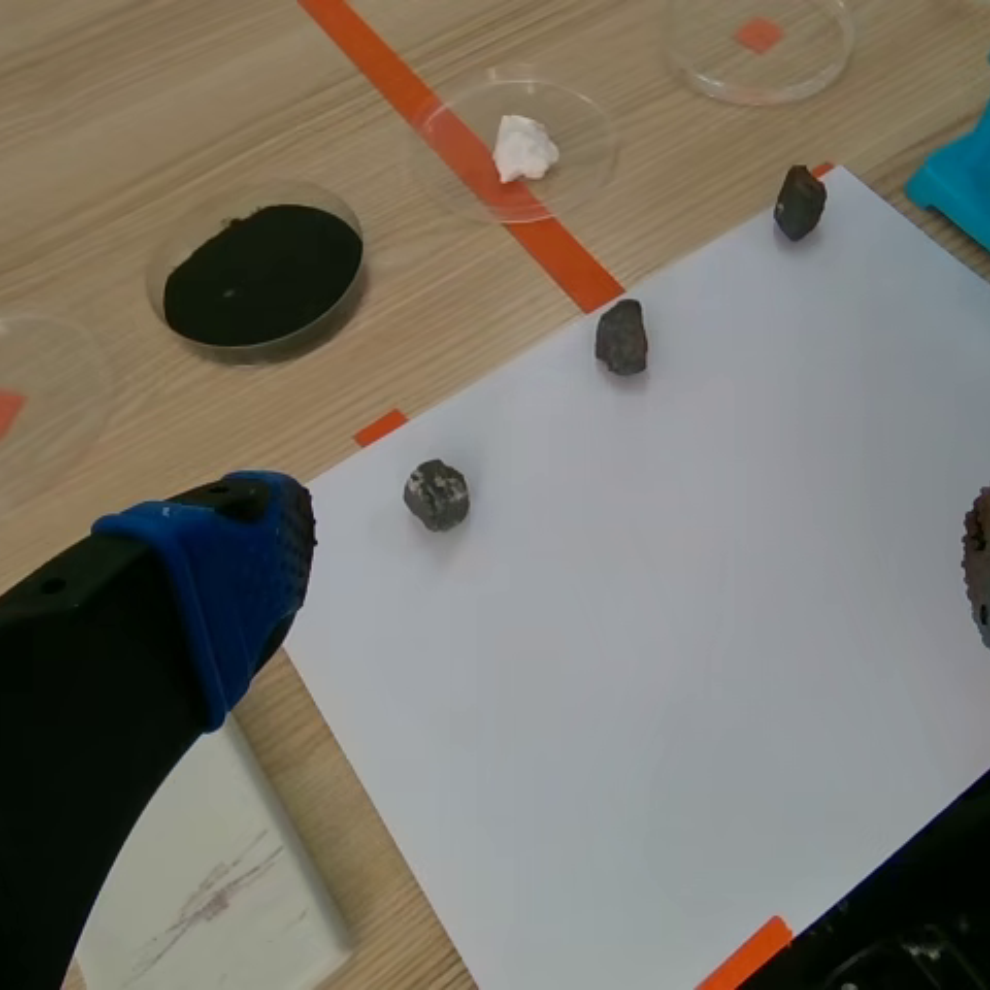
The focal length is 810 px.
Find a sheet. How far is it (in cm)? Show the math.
Position in the image: (727, 619)
Opposite edges: (642, 378), (913, 831)
Size in the image = √((913 - 642)² + (831 - 378)²) = 528 px
Real size ≈ 17.5 cm
Distance = focal length · real size / size in the image = 810 · 17.5 / 528 = 26.8 cm
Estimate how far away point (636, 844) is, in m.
0.234
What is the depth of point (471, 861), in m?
0.233
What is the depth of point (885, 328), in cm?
31.3
